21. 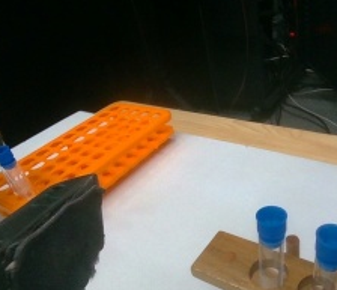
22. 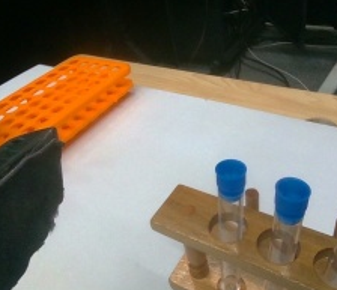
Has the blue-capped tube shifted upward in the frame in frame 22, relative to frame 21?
yes
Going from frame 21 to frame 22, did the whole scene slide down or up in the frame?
up
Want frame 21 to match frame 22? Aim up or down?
down
